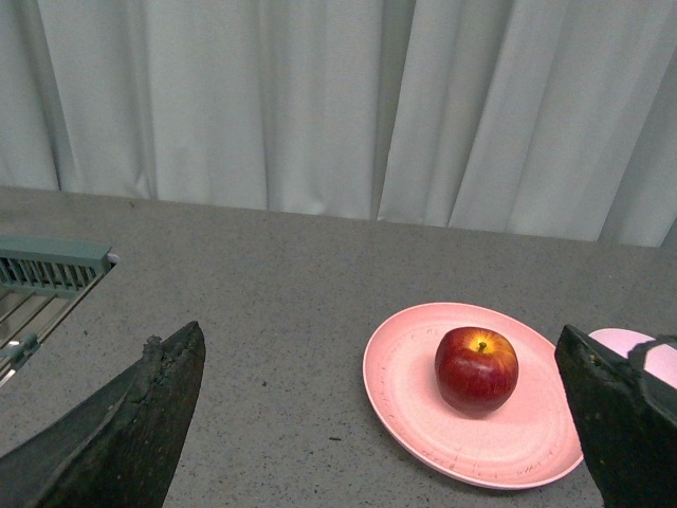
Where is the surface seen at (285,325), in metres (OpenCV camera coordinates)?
(-0.066, 0.081, 0.524)

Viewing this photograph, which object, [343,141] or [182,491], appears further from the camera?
[343,141]

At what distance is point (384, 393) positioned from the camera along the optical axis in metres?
0.435

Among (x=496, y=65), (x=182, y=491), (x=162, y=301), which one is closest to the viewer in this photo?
(x=182, y=491)

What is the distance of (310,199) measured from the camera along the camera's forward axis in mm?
768

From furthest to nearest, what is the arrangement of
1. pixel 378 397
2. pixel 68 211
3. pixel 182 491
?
pixel 68 211 > pixel 378 397 > pixel 182 491

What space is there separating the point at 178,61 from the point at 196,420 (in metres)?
0.539

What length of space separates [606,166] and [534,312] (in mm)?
300

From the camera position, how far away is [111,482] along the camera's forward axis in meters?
0.066

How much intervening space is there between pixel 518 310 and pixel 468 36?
0.395m

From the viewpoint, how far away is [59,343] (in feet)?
1.583

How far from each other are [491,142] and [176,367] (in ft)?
2.205

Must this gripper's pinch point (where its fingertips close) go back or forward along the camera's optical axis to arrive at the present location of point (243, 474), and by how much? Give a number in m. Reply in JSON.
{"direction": "forward", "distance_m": 0.262}

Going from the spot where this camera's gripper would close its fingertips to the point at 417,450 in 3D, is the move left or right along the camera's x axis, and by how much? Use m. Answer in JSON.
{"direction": "right", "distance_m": 0.062}

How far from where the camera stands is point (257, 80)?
0.661 metres

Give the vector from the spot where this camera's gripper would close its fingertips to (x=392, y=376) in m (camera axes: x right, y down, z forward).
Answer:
(0.049, 0.107, 0.354)

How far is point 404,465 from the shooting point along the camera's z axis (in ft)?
1.243

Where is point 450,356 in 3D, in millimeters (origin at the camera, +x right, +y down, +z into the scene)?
(106, 91, 401)

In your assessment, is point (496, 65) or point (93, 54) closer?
point (496, 65)

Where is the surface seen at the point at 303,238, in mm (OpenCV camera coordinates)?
(-58, -36, 700)

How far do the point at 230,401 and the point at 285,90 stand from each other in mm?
479

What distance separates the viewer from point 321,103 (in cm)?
66.9

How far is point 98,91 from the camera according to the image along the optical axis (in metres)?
0.696

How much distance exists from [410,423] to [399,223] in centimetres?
41.9

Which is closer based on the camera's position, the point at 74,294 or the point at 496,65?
the point at 496,65

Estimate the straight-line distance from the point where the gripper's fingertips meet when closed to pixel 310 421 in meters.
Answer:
0.341

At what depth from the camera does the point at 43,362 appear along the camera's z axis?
1.503ft
